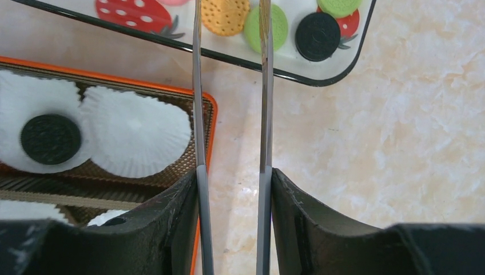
**Question:** Hooking the black cookie at [317, 36] and towing it leftward across the picture would take it which way, away from the centre or toward the centre? Format: JSON
**Answer:** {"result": "toward the centre"}

**Question:** Which side of the black cookie at [317, 36] is its near side to the gripper, right or left, as the camera sees it? Format: JSON
**Answer:** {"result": "left"}

